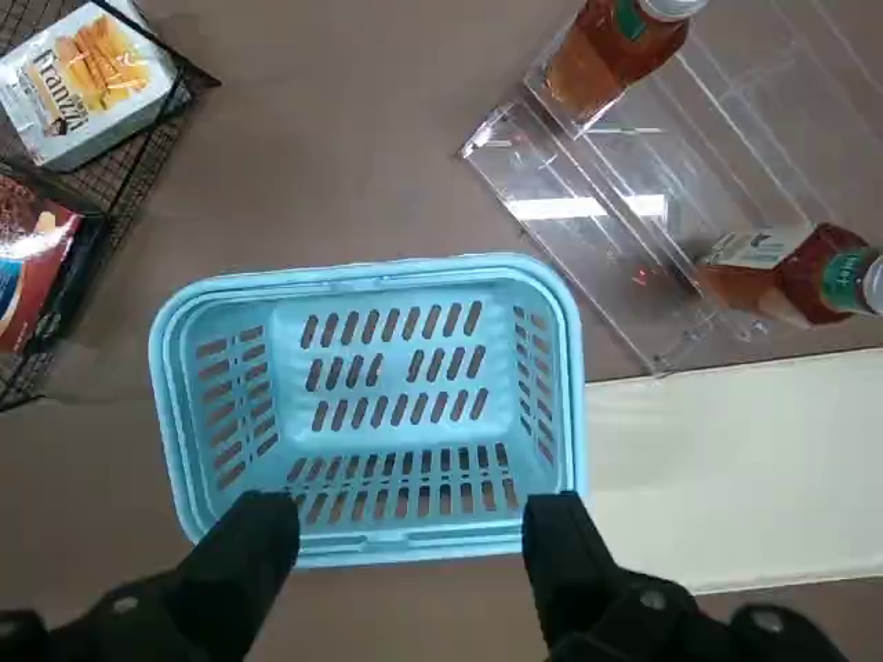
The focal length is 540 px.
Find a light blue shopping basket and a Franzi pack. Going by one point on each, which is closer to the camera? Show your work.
Light blue shopping basket: pixel (366, 284), depth ≈ 39.6 cm
Franzi pack: pixel (91, 62), depth ≈ 48.3 cm
Comparison: 39.6 < 48.3
Closer to the camera: light blue shopping basket
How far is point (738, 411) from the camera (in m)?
0.580
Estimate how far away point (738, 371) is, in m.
0.573
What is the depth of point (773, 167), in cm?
54.0
